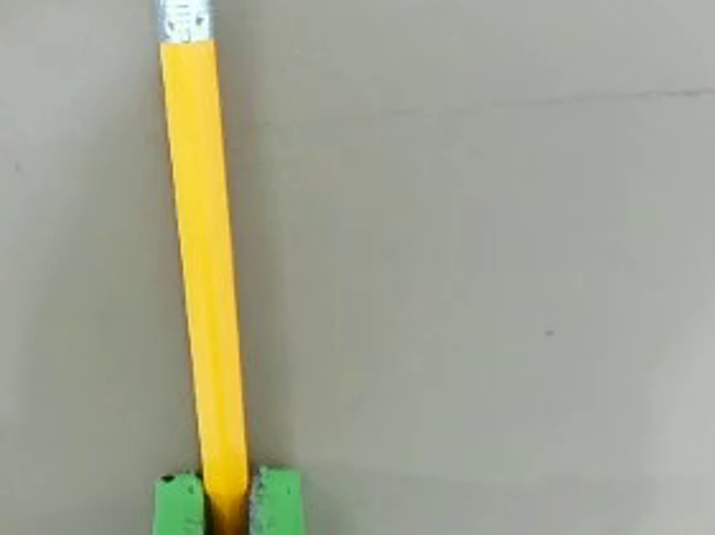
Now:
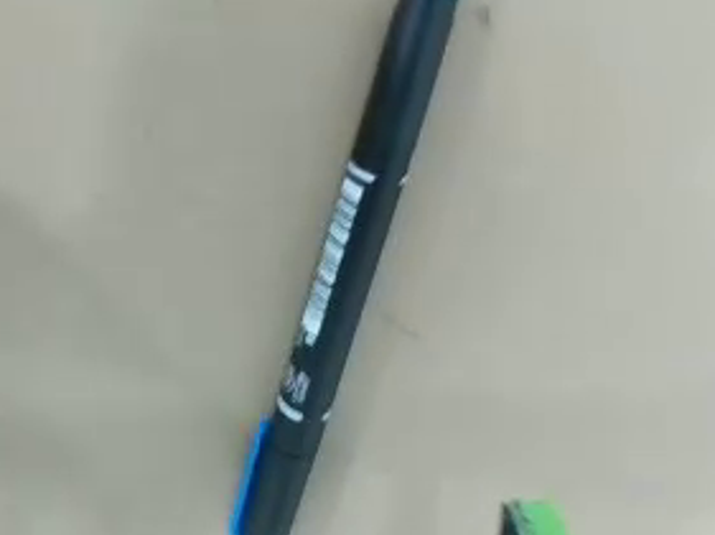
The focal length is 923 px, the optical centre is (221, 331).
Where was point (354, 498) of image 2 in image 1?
out of view
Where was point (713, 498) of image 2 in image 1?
out of view
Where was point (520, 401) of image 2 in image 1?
out of view
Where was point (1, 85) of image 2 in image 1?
out of view
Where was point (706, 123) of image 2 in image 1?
out of view
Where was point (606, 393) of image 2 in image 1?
out of view
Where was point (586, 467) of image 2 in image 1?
out of view
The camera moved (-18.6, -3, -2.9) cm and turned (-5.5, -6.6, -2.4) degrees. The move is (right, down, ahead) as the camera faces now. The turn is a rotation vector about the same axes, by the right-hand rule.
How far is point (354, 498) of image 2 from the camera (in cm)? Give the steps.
Match in image 1: out of view, so can't triangulate
Depth by eye ≈ 19.7 cm
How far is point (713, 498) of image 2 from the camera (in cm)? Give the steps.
Match in image 1: out of view, so can't triangulate
Depth by eye ≈ 18.7 cm
